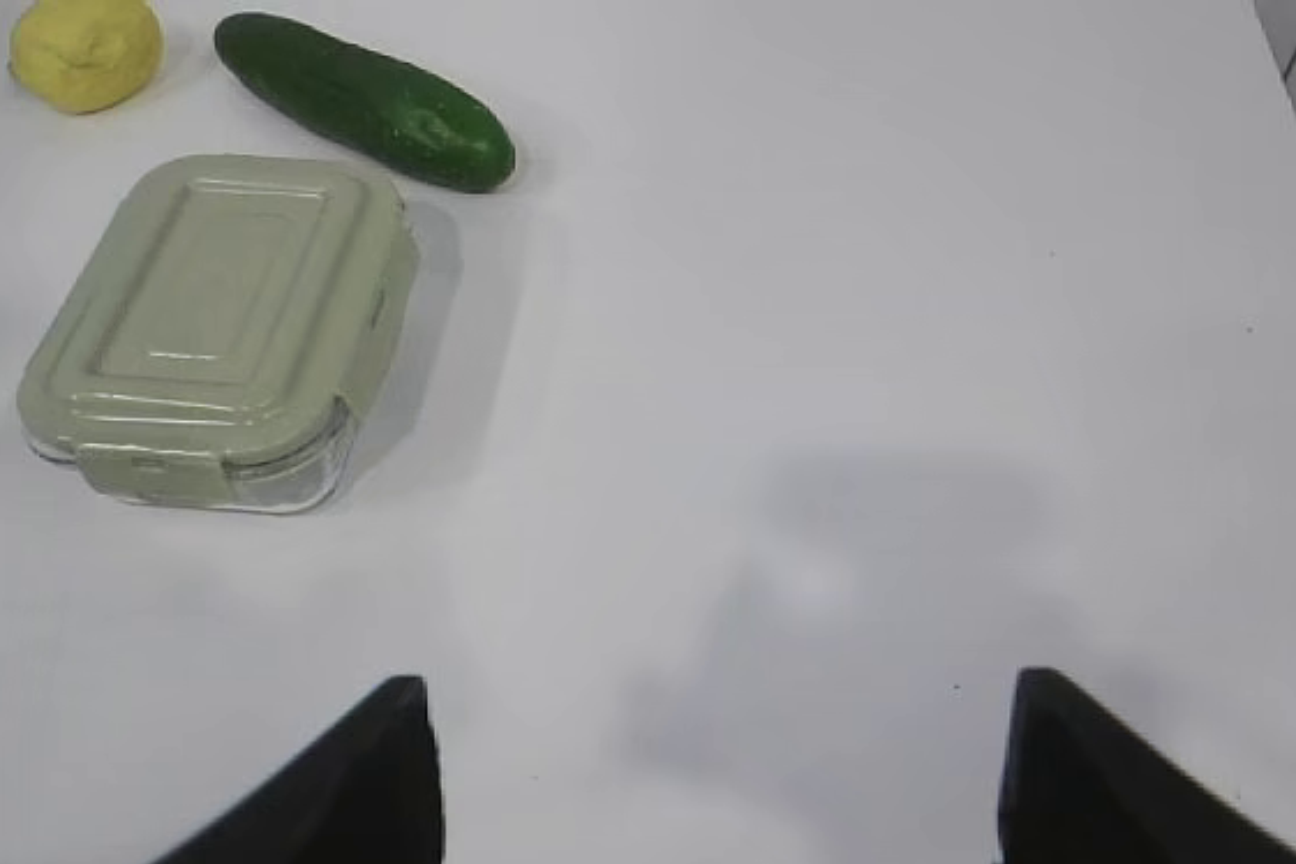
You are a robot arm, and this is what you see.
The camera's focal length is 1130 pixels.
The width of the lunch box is 10.9 cm.
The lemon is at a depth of 51.5 cm.
